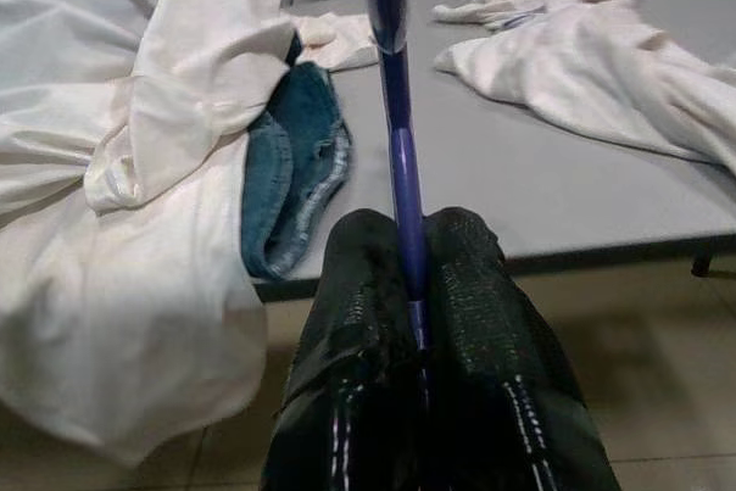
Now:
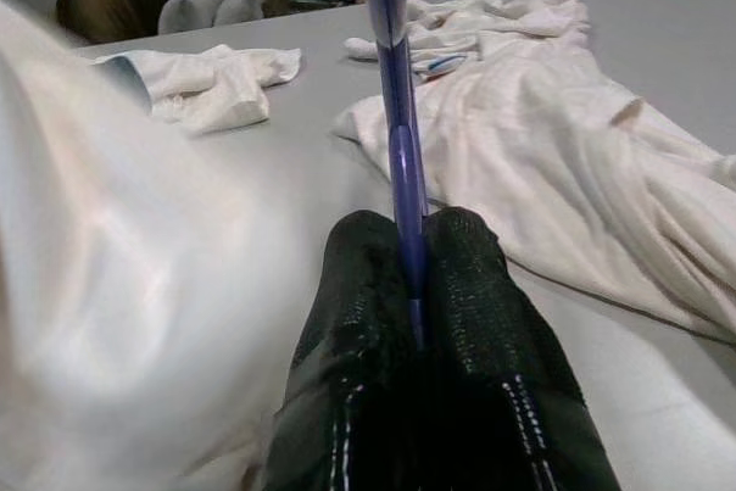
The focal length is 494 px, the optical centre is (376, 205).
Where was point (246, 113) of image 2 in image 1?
[365, 57]
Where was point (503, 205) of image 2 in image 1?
[563, 100]
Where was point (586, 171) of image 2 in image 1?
[621, 73]
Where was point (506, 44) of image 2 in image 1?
[566, 6]
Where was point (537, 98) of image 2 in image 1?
[589, 33]
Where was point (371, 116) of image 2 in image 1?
[464, 53]
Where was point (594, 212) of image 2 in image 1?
[624, 98]
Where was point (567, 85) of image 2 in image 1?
[612, 25]
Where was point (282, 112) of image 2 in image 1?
hidden
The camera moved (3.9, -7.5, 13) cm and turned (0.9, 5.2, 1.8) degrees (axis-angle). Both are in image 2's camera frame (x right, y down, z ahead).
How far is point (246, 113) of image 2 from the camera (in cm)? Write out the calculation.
Match in image 1: (365, 57)
Lens distortion: small
Without the rotation = (365, 57) rotated by (-0.9, -5.2, -1.8) degrees = (316, 66)
Shift in x = 316 − 246 = 70 px
Pixels from centre = 316 − 376 = -60 px
Depth = (focal length × move right − pixels from centre × move ahead) ÷ shift = (494 × 3.9 − (-60) × 13) ÷ 70 = (1926.6 − (-780)) ÷ 70 = 2706.6 ÷ 70 = 38.7 cm
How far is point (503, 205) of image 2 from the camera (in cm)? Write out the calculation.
Match in image 1: (563, 100)
Lens distortion: small
Without the rotation = (563, 100) rotated by (-0.9, -5.2, -1.8) degrees = (510, 106)
Shift in y = 106 − 205 = -99 px
Pixels from centre = 106 − 205 = -99 px
Depth = (focal length × move down − pixels from centre × move ahead) ÷ shift = (494 × (-7.5) − (-99) × 13) ÷ (-99) = (-3705 − (-1287)) ÷ (-99) = -2418 ÷ (-99) = 24.4 cm
